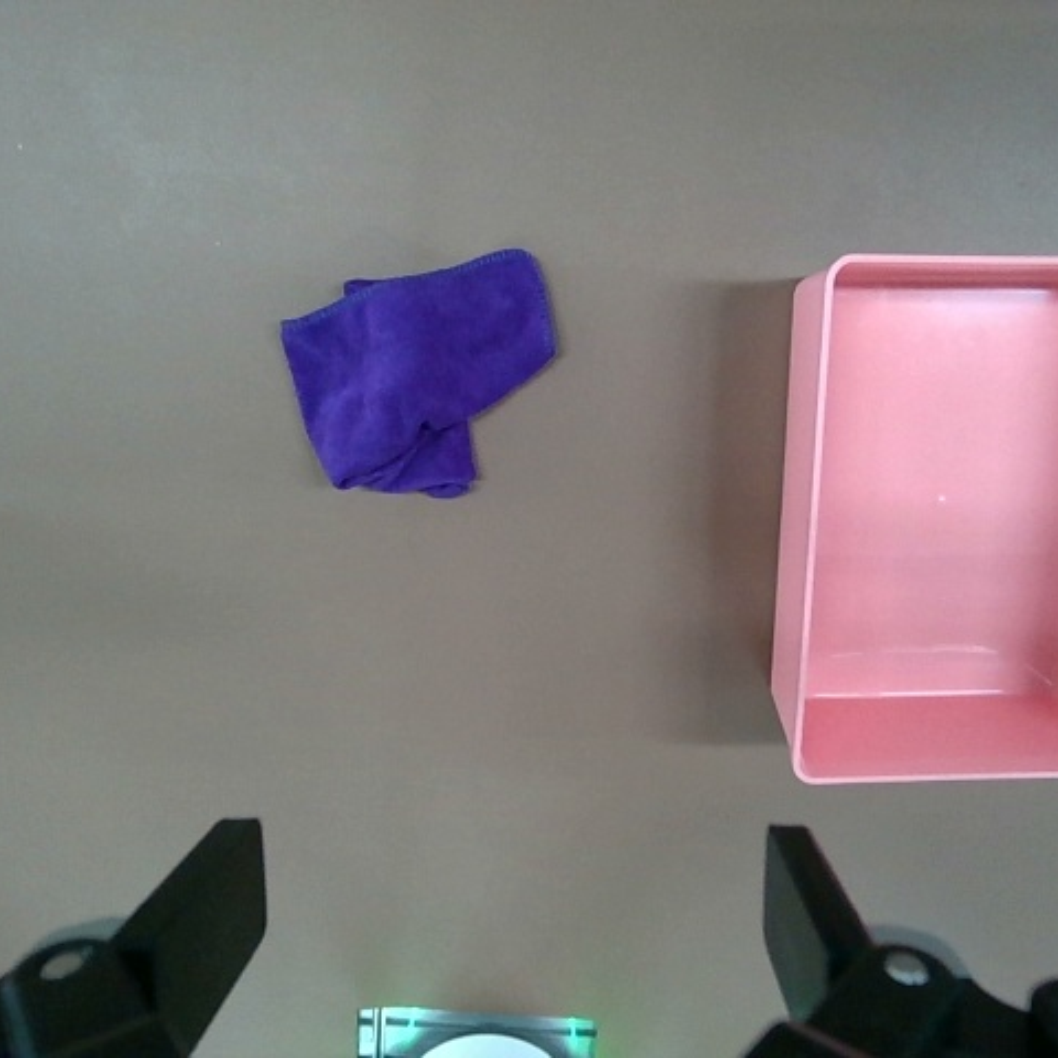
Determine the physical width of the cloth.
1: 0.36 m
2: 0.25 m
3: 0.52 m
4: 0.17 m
4: 0.17 m

